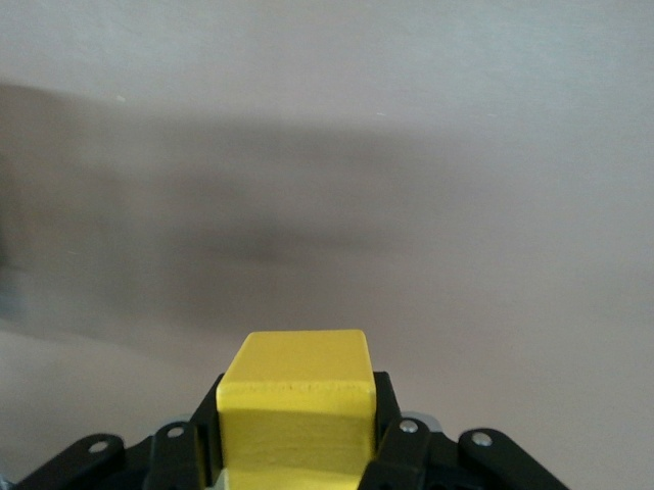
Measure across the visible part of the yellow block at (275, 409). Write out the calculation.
True size ≈ 5.0 cm
Opposite edges: (219, 409), (374, 409)
Size in the image = 374 - 219 = 155 px
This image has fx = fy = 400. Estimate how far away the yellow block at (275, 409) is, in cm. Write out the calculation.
Distance from the camera = focal length * true size / size in the image = 400 * 5.0 / 155 = 12.9 cm
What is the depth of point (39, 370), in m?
0.665
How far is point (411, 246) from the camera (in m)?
0.433
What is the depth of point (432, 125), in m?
0.385
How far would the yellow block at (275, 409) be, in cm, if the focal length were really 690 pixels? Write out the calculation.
Distance from the camera = focal length * true size / size in the image = 690 * 5.0 / 155 = 22.3 cm
